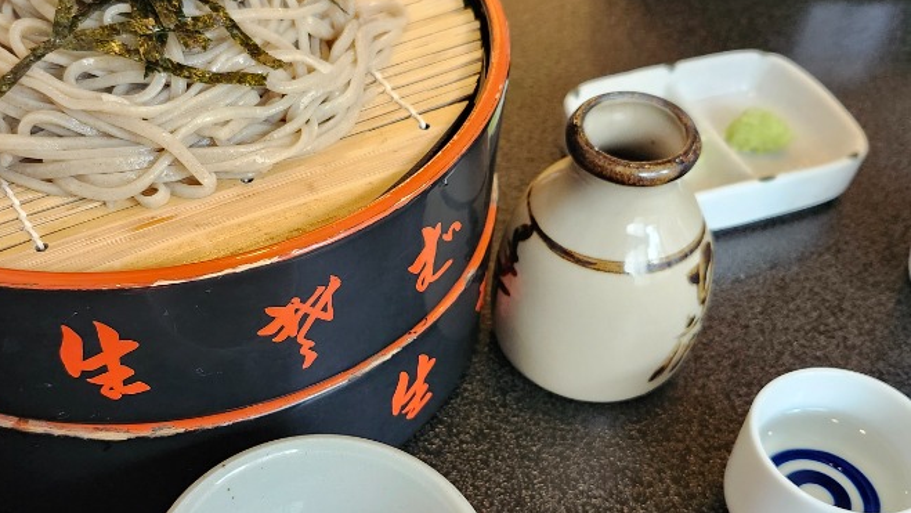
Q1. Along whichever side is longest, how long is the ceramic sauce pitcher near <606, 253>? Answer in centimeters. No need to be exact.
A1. Around 10 centimeters long.

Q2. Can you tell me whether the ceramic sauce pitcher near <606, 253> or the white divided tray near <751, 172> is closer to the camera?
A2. Going with the ceramic sauce pitcher.

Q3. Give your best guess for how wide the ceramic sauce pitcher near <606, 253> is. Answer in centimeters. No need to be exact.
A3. Somewhere near 7 centimeters.

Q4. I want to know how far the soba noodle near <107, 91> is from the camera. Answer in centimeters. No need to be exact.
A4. 40 centimeters.

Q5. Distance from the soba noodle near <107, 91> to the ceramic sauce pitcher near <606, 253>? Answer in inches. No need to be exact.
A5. It comes to 6 inches.

